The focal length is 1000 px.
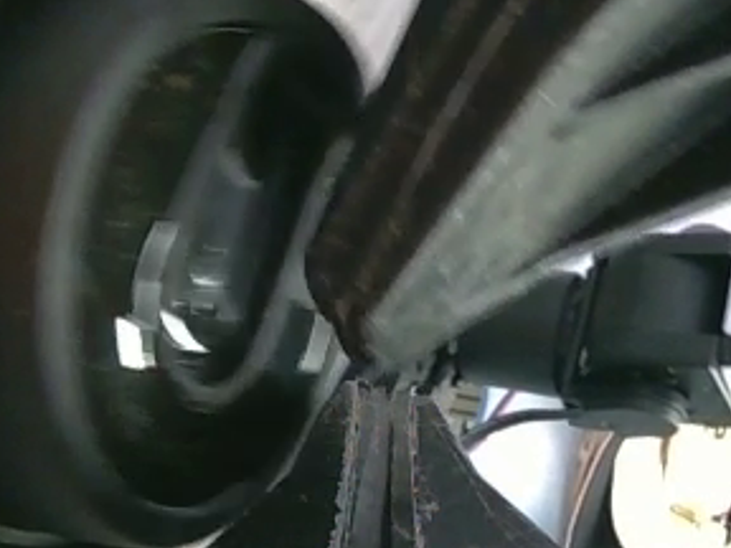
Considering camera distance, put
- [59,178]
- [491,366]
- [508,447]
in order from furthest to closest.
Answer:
[508,447] → [491,366] → [59,178]

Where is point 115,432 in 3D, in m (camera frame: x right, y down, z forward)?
(-0.027, 0.017, 0.108)

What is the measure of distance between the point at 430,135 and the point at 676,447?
88.1 cm

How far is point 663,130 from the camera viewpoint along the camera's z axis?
0.422 feet

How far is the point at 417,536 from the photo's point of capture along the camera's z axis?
0.286 ft

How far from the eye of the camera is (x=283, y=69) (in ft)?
0.40

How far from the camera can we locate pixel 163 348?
11.3cm

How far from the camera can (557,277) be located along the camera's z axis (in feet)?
1.56

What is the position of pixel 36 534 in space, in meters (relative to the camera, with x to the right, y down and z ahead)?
(-0.036, 0.029, 0.112)

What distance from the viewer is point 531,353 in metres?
0.46

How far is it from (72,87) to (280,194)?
3.7 cm

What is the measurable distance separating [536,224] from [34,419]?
0.206 feet

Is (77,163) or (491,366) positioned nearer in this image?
(77,163)

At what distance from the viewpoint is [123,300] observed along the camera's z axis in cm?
10.8

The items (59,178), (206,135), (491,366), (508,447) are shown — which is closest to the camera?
(59,178)

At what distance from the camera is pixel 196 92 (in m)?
0.11

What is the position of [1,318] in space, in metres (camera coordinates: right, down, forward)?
(-0.034, 0.004, 0.095)

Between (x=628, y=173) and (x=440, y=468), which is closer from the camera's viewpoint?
(x=440, y=468)

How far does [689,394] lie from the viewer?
0.42 metres

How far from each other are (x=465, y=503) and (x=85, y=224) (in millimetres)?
46

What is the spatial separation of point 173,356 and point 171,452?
0.037 feet

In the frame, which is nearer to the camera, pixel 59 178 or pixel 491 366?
pixel 59 178
